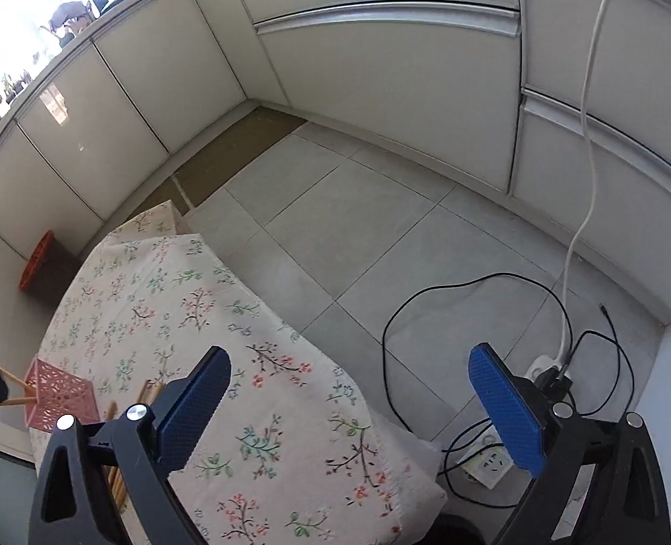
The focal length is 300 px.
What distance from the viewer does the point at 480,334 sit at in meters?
0.433

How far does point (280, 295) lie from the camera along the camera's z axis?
0.594 m

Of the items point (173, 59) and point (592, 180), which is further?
point (173, 59)

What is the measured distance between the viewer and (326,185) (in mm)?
727

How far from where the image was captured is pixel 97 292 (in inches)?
15.26

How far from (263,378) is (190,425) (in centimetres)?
15.7

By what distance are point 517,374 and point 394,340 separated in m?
0.215

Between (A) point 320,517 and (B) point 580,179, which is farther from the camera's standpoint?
(B) point 580,179

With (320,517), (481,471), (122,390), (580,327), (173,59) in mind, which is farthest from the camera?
(173,59)

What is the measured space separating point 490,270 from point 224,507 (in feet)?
1.713

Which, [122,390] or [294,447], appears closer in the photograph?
[294,447]

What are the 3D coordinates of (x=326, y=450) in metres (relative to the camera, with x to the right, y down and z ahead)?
(-0.008, 0.126, 0.184)

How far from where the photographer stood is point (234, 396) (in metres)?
0.228

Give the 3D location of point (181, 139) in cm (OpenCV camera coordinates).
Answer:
(-63.5, -53.9, 100.9)

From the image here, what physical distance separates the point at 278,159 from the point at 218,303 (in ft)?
2.246

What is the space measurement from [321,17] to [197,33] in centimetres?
70.8

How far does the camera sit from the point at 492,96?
0.322 metres

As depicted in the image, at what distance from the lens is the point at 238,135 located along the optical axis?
3.470ft

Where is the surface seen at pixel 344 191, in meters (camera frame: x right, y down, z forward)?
(0.020, -0.195, 0.696)

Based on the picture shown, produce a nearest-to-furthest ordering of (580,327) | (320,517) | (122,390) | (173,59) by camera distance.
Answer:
(320,517) < (122,390) < (580,327) < (173,59)

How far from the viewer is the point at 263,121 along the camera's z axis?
1050mm

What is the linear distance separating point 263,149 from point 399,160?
0.484 m

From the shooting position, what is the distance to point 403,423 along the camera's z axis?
40.4cm
